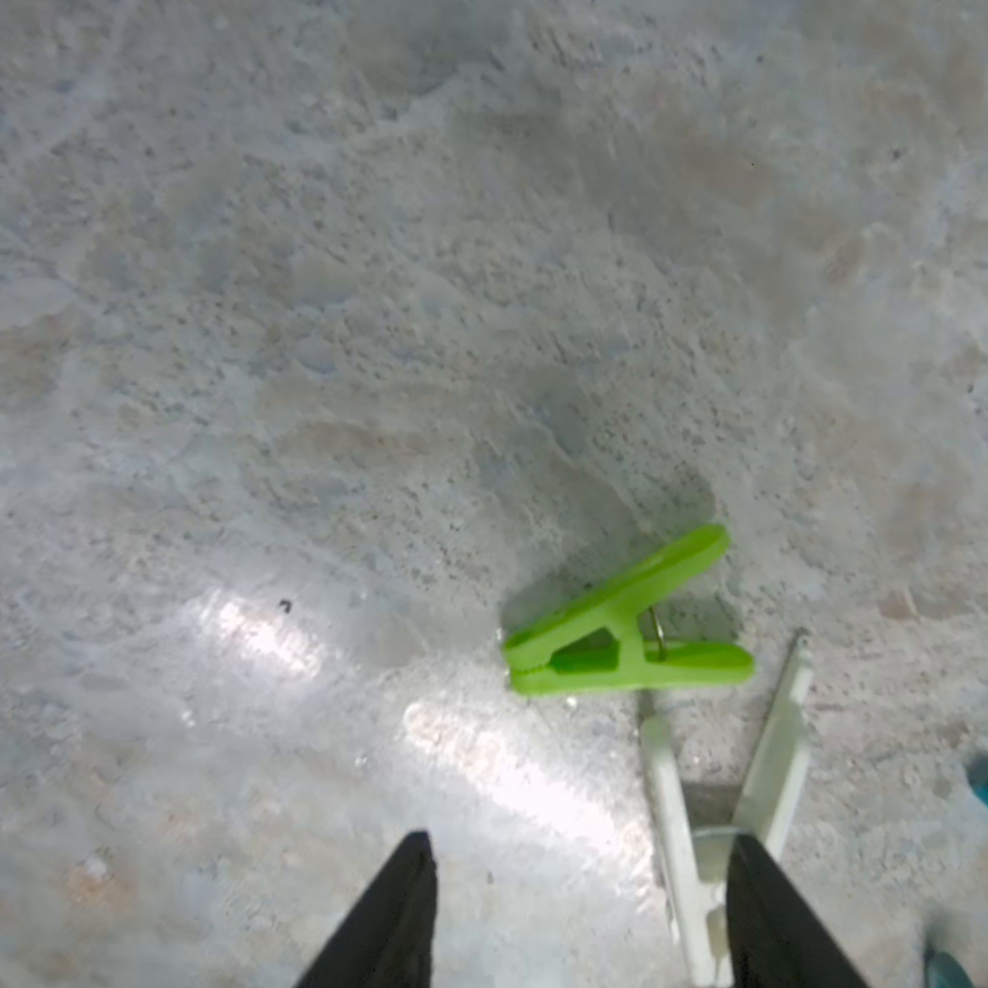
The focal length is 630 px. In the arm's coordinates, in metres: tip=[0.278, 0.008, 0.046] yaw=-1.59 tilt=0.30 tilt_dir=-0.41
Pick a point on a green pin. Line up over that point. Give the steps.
Green pin: at (616, 624)
Spot straight below the gripper: (558, 713)
Offset right in the image: about 0.011 m
Offset up in the image: about 0.022 m
Image right, in the arm's axes = (cos(yaw), sin(yaw)) = (cos(-1.59), sin(-1.59)) = (-0.019, -1.000)
Image up, in the arm's axes = (-sin(yaw), cos(yaw)) = (1.000, -0.019)
Move = offset right * image right + offset up * image up = 0.011 * (-0.019, -1.000) + 0.022 * (1.000, -0.019) = (0.022, -0.011) m
Target = tip + move = (0.278, 0.008) + (0.022, -0.011) = (0.300, -0.003) m
Length of the move = sqrt(0.022^2 + (-0.011)^2) = 0.025 m
Lined up before the move (within 0.02 m)? 0.025 >= 0.02, so no
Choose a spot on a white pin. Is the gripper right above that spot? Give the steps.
White pin: at (776, 769)
Spot straight below the gripper: (558, 713)
Offset right in the image: about 0.045 m
Offset up in the image: about -0.011 m
Image right, in the arm's axes = (cos(yaw), sin(yaw)) = (cos(-1.59), sin(-1.59)) = (-0.019, -1.000)
Image up, in the arm's axes = (-sin(yaw), cos(yaw)) = (1.000, -0.019)
Move = offset right * image right + offset up * image up = 0.045 * (-0.019, -1.000) + (-0.011) * (1.000, -0.019) = (-0.012, -0.045) m
Target = tip + move = (0.278, 0.008) + (-0.012, -0.045) = (0.266, -0.037) m
Length of the move = sqrt((-0.012)^2 + (-0.045)^2) = 0.047 m
Lined up (within 0.02 m)? 0.047 >= 0.02, so no
